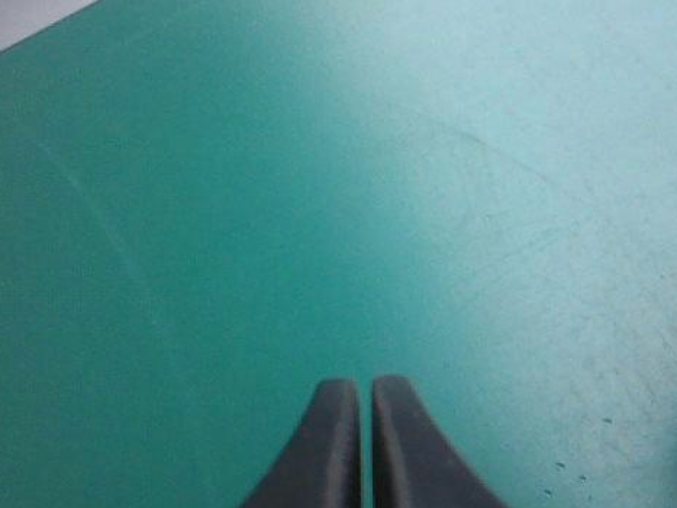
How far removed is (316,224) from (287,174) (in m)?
0.038

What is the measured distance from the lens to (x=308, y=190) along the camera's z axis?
1.328 ft

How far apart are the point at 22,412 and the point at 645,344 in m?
0.330

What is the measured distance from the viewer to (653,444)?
0.310 meters

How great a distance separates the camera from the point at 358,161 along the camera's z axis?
0.402m

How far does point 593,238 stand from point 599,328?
0.045m

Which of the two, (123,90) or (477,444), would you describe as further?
(123,90)

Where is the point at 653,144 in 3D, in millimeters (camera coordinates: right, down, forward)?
(157, -55, 355)

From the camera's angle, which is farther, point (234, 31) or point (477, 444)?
point (234, 31)

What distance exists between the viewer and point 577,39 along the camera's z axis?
38.8cm

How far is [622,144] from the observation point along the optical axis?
359 millimetres

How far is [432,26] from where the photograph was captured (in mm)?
419

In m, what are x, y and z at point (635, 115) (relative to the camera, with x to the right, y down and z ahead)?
(0.151, -0.071, 0.363)

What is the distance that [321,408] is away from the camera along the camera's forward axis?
10.4cm

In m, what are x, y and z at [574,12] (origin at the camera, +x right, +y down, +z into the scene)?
(0.131, -0.134, 0.394)

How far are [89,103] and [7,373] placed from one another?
180mm

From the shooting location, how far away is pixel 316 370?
0.366m

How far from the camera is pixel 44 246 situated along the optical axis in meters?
0.447

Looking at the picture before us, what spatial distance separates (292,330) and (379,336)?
4.7 centimetres

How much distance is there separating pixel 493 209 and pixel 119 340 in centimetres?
21.8
